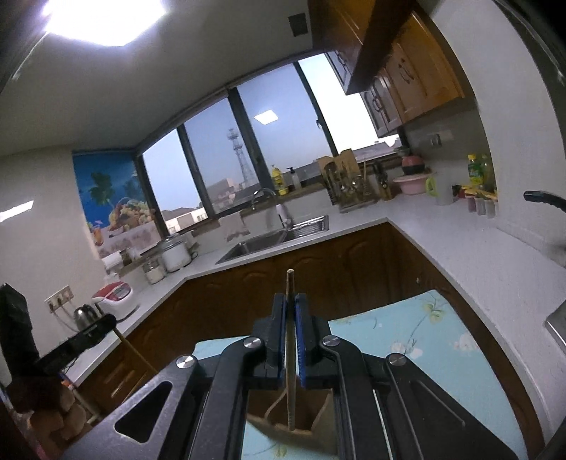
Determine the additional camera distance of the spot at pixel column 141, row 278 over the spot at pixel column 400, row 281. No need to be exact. Approx. 0.4 m.
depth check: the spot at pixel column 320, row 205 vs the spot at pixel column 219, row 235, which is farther The spot at pixel column 219, row 235.
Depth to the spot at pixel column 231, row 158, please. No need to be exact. Approx. 1.9 m.
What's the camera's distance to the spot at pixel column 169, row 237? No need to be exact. Approx. 1.8 m.
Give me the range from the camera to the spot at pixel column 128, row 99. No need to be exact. Approx. 1.1 m.
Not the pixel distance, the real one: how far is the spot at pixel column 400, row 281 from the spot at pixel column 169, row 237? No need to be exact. Approx. 1.9 m.
